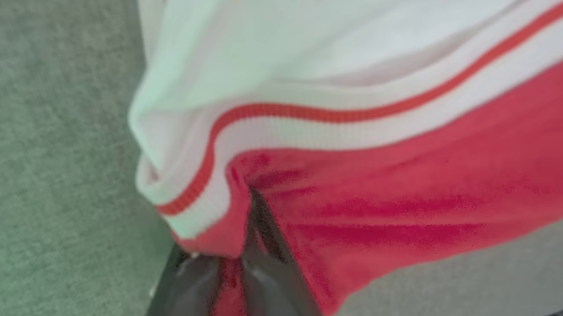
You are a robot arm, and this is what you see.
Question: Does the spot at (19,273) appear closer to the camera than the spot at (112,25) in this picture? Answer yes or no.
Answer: No

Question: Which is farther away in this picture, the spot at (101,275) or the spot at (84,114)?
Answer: The spot at (101,275)

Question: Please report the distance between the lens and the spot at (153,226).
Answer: 0.101 meters

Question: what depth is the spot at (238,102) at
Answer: 0.086 meters

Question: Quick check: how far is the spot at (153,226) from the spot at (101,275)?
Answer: 0.020 meters

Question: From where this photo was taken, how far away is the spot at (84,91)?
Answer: 0.080 meters

